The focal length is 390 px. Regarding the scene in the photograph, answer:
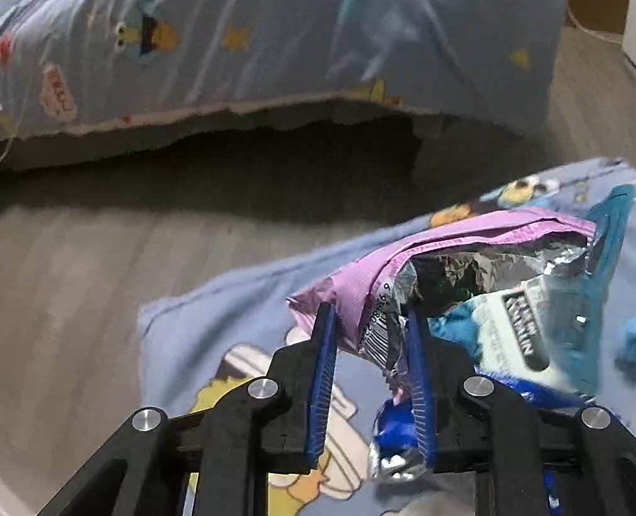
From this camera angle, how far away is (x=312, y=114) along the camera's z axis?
0.607 meters

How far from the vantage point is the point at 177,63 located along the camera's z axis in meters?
0.564

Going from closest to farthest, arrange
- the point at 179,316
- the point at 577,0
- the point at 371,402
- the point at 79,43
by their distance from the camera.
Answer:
the point at 371,402
the point at 179,316
the point at 79,43
the point at 577,0

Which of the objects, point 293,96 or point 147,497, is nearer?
point 147,497

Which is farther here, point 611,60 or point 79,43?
point 611,60

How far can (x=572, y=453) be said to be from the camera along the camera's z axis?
0.195 ft

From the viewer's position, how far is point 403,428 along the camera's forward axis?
199mm

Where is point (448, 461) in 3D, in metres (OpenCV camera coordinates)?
(0.024, 0.041, 0.066)

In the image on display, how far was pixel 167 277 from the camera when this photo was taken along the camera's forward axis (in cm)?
68.2

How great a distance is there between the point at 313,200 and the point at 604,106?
760 millimetres

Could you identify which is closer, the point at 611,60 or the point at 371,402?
the point at 371,402

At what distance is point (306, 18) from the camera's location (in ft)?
1.514

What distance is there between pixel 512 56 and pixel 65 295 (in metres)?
0.927

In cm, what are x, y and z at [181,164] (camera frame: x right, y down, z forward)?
(-33.3, -21.6, 88.0)

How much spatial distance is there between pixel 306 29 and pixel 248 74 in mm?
116

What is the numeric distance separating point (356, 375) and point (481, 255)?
0.176 meters

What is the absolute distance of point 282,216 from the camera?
2.324ft

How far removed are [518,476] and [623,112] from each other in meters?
1.040

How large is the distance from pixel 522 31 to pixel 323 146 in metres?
0.492

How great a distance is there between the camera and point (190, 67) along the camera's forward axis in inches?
22.13

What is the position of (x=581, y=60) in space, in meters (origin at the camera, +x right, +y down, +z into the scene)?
(0.782, -0.588, 0.859)

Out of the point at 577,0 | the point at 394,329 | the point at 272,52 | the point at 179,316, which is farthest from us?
the point at 577,0

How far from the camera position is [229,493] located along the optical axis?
55mm
